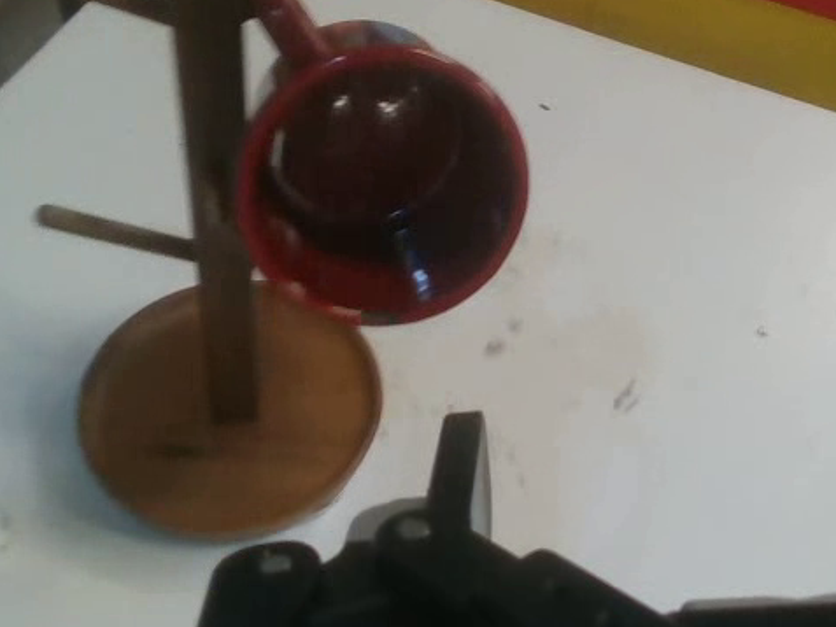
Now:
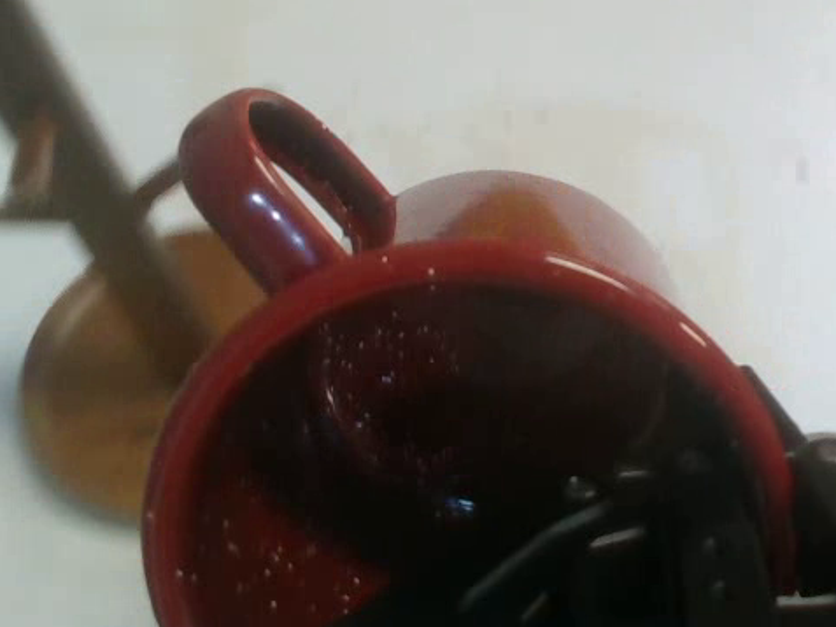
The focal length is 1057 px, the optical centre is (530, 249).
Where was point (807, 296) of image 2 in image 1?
[753, 440]
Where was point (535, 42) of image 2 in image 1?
[556, 185]
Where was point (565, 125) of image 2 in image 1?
[572, 258]
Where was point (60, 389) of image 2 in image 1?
[116, 401]
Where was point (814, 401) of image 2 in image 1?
[746, 529]
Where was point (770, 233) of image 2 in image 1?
[729, 382]
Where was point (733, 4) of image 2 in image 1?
[725, 186]
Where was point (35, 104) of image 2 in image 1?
[217, 168]
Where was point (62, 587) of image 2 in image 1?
[86, 572]
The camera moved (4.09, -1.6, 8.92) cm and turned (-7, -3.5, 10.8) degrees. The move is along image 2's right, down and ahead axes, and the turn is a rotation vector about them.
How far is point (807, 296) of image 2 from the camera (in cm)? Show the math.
In image 1: (753, 440)
Lens distortion: small
Corrected for the turn = (753, 440) rotated by (7, 3.5, -10.8) degrees = (838, 260)
Parallax in y = 260 - 296 = -36 px
Pixels from centre = 260 - 249 = 11 px
Depth = (focal length * move down - pixels from centre * move ahead) / parallax = (1057 * (-1.6) - 11 * 8.92) / (-36) = (-1691.2 - 98.12) / (-36) = -1789.32 / (-36) = 49.7 cm
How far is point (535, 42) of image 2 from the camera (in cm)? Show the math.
In image 1: (556, 185)
Lens distortion: small
Corrected for the turn = (556, 185) rotated by (7, 3.5, -10.8) degrees = (596, 44)
Parallax in x = 596 - 535 = 61 px
Pixels from centre = 596 - 530 = 66 px
Depth = (focal length * move right - pixels from centre * move ahead) / parallax = (1057 * 4.09 - 66 * 8.92) / 61 = (4323.13 - 588.72) / 61 = 3734.41 / 61 = 61.2 cm
